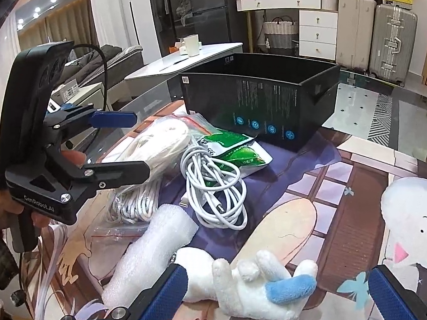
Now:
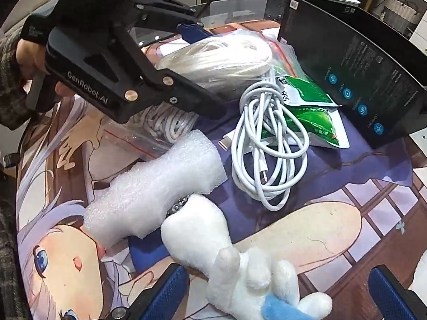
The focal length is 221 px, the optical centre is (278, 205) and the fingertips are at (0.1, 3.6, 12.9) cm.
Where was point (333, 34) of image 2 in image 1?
[223, 87]
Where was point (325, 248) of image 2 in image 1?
[295, 237]
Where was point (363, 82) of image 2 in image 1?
[260, 110]
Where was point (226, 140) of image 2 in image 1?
[184, 200]
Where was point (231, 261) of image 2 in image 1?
[222, 266]
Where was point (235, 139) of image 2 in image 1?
[189, 196]
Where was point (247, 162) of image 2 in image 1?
[206, 207]
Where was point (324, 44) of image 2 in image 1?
[222, 98]
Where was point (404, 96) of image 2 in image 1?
[291, 100]
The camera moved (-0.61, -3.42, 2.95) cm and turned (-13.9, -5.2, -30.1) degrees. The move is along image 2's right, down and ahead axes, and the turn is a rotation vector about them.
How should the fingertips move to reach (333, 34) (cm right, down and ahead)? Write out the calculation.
Match in image 1: (223, 87)
Lens distortion: too large to triangulate
Estimated depth ≈ 14.3 cm
Right of the camera ≈ 4.8 cm
Down from the camera ≈ -14.7 cm
Offset = (right, down, depth) - fingertips = (4.8, -14.7, 14.3) - (0.1, 3.6, 12.9) = (4.7, -18.3, 1.4) cm
Between the fingers? no
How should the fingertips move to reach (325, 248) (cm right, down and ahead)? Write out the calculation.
Match in image 1: (295, 237)
Lens distortion: small
Corrected for the turn = (295, 237) rotated by (13.9, 5.2, 30.1) degrees = (310, 195)
Shift in y = 195 - 248 = -53 px
Pixels from centre = 195 - 205 = -10 px
Depth = (focal length * move down - pixels from centre * move ahead) / shift = (221 * (-3.42) - (-10) * 2.95) / (-53) = (-755.82 - (-29.5)) / (-53) = -726.32 / (-53) = 13.7 cm
Right of the camera = (x - centre x) * depth / focal length = (325 - 278) * 13.7 / 221 = 2.9 cm
Down from the camera = (y - centre y) * depth / focal length = (248 - 205) * 13.7 / 221 = 2.7 cm
Offset = (right, down, depth) - fingertips = (2.9, 2.7, 13.7) - (0.1, 3.6, 12.9) = (2.8, -0.9, 0.8) cm
Between the fingers? maybe
